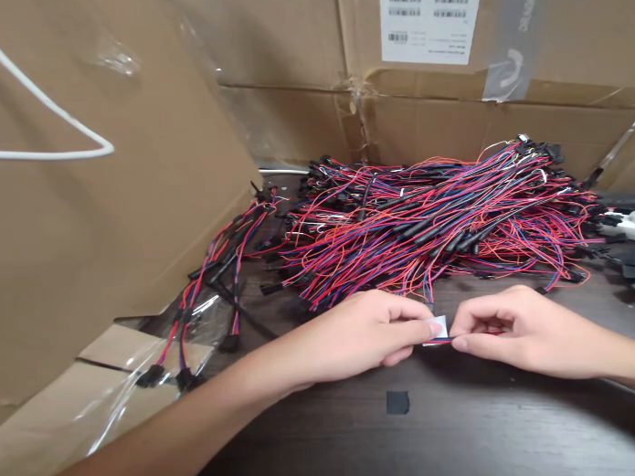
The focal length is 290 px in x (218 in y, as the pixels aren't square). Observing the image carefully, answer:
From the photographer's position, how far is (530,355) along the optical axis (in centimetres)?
14.0

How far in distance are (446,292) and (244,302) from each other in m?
0.215

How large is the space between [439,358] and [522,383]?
0.071 m

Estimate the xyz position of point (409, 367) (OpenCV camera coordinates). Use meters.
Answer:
(0.075, 0.146, 0.224)

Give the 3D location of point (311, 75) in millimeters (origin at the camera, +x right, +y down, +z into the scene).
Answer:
(-2, -273, 400)

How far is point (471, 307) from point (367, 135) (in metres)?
0.378

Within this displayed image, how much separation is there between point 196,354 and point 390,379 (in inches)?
6.86

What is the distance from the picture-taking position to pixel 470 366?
0.209m

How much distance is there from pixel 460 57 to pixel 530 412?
463 millimetres

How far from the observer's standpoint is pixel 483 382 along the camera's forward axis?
0.197 meters

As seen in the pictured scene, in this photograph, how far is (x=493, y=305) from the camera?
0.171m

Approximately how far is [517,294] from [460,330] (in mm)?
57

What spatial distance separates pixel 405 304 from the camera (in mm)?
202

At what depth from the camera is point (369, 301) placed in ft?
0.642

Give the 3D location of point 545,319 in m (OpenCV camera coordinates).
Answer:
(0.142, 0.069, 0.146)

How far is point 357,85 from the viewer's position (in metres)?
0.379

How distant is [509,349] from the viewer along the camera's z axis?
152 millimetres

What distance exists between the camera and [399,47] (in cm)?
32.4
